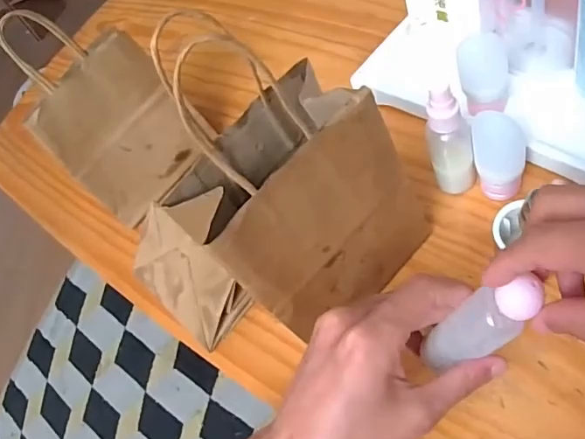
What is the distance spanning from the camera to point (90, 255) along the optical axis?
0.530 meters

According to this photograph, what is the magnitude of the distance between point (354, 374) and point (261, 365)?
156mm

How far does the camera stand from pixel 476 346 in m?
0.261

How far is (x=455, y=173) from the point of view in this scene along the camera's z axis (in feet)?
1.263

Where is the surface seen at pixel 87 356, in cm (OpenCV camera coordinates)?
(-60.4, 36.5, 142.6)

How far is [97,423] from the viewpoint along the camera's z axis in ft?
4.292

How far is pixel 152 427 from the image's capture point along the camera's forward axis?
1.241 metres

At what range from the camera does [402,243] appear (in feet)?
1.223

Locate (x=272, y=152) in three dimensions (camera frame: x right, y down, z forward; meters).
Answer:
(-0.013, -0.041, 0.325)

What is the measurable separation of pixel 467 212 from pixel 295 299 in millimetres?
160

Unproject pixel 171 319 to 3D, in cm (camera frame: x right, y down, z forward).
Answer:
(-10.3, 8.0, 43.6)

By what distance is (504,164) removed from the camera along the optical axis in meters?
0.361

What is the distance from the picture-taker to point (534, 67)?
0.417 metres

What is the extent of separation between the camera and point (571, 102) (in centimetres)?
39.3

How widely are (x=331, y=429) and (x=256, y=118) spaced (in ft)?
0.579
